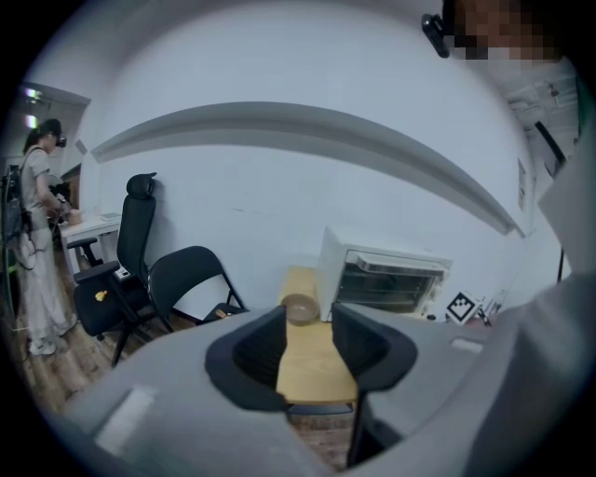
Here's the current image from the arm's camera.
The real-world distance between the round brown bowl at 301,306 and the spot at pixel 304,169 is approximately 65 centimeters.
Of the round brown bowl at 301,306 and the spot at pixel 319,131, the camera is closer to the round brown bowl at 301,306.
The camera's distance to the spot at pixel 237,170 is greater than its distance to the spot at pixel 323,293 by 22 centimeters.
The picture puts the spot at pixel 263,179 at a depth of 70 centimeters.
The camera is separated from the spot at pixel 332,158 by 68 centimeters.
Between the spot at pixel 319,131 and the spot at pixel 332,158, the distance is 17 centimeters.
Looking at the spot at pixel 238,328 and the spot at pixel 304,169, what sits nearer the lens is the spot at pixel 238,328.
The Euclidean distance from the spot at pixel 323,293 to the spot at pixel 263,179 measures 62 centimeters.
